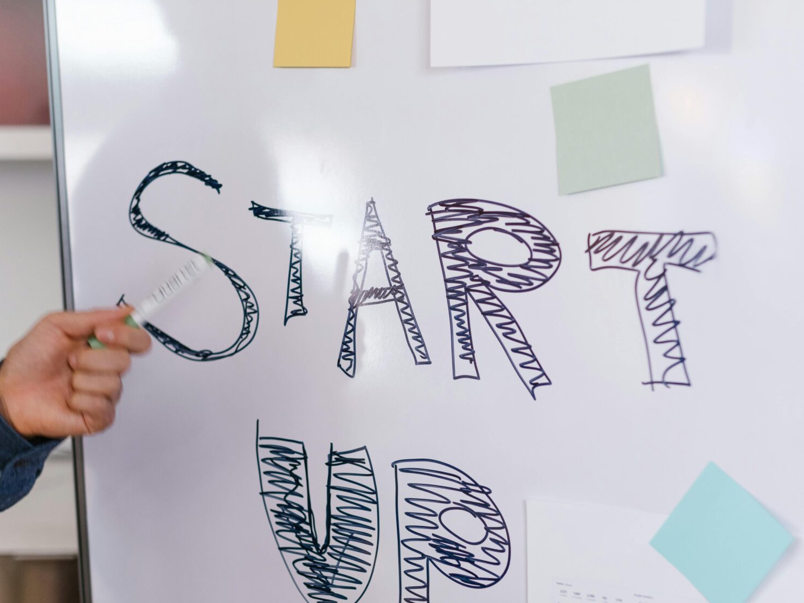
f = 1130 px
[request] What's farther from the viewpoint: the yellow sticky note @ <315, 16> or the blue sticky note @ <722, 539>?
[a] the blue sticky note [b] the yellow sticky note
[reply] b
[request] the blue sticky note @ <722, 539> broader than 3 centimetres
[a] No [b] Yes
[reply] b
[request] What's the z-distance of the white marker pen from the camera?
[a] 26.3 centimetres [b] 38.6 centimetres [c] 83.4 centimetres [d] 56.7 centimetres
[reply] c
[request] how wide the white marker pen is?
[reply] 1.3 centimetres
[request] Between the yellow sticky note @ <315, 16> and the white marker pen @ <163, 294>, what's the distance?
[a] 11.2 centimetres [b] 2.6 centimetres [c] 5.4 centimetres [d] 23.3 centimetres
[reply] d
